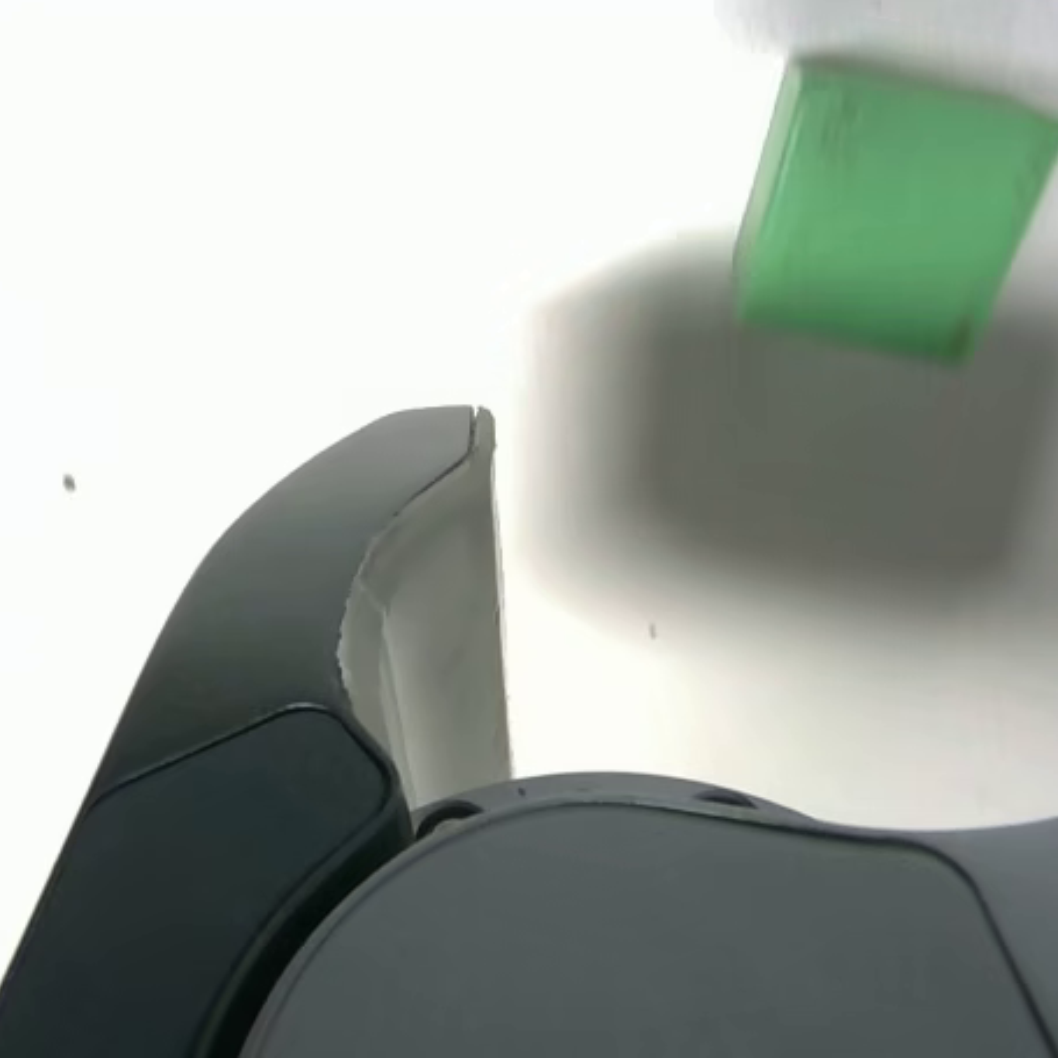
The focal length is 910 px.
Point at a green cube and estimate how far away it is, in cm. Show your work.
Position in the image: (896, 184)
Edge pixels: (757, 183), (1018, 240)
Apparent size = √((1018 − 757)² + (240 − 183)²) = 267 px
Real size ≈ 4.1 cm
Depth = focal length × real size ÷ apparent size = 910 × 4.1 ÷ 267 = 14.0 cm
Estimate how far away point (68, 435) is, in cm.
25.6
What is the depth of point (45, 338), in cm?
24.2
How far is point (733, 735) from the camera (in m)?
0.253
